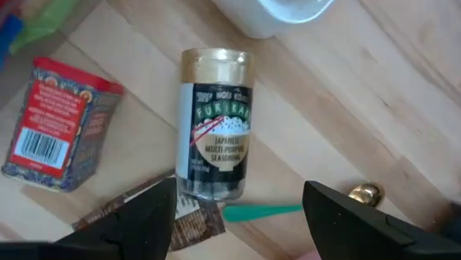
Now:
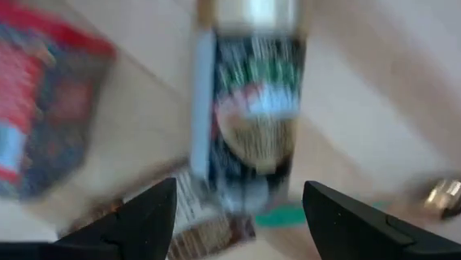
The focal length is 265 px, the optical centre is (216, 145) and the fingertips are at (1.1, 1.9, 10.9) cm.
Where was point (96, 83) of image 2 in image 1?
[110, 112]
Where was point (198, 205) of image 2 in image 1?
[180, 202]
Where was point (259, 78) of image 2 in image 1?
[221, 113]
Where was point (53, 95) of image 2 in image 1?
[88, 120]
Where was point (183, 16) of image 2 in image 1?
[171, 69]
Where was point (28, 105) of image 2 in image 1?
[74, 126]
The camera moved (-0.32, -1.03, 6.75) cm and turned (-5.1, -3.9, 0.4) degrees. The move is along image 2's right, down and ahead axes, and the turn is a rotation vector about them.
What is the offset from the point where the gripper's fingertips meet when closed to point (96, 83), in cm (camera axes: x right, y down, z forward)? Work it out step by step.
In image 1: (110, 112)
Lens distortion: small
Corrected for the turn = (110, 112) rotated by (5.1, 3.9, -0.4) degrees = (129, 90)
Shift in x = 129 - 96 = 33 px
Pixels from centre = 129 - 216 = -87 px
Depth = (focal length * move right - pixels from centre * move ahead) / shift = (265 * (-0.32) - (-87) * 6.75) / 33 = (-84.8 - (-587.25)) / 33 = 502.45 / 33 = 15.2 cm
Right of the camera = (x - centre x) * depth / focal length = (96 - 216) * 15.2 / 265 = -6.9 cm
Down from the camera = (y - centre y) * depth / focal length = (83 - 145) * 15.2 / 265 = -3.6 cm
Offset = (right, down, depth) - fingertips = (-6.9, -3.6, 15.2) - (1.1, 1.9, 10.9) = (-8.0, -5.5, 4.3) cm
Would closing now pinch that exact spot? no
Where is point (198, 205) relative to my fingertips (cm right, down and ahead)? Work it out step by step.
In image 1: (180, 202)
Lens distortion: small
Corrected for the turn = (180, 202) rotated by (5.1, 3.9, -0.4) degrees = (199, 178)
Shift in y = 178 - 205 = -27 px
Pixels from centre = 178 - 145 = 33 px
Depth = (focal length * move down - pixels from centre * move ahead) / shift = (265 * (-1.03) - 33 * 6.75) / (-27) = (-272.95 - 222.75) / (-27) = -495.7 / (-27) = 18.4 cm
Right of the camera = (x - centre x) * depth / focal length = (198 - 216) * 18.4 / 265 = -1.2 cm
Down from the camera = (y - centre y) * depth / focal length = (205 - 145) * 18.4 / 265 = 4.2 cm
Offset = (right, down, depth) - fingertips = (-1.2, 4.2, 18.4) - (1.1, 1.9, 10.9) = (-2.3, 2.3, 7.5) cm
Would closing now pinch that exact spot? no
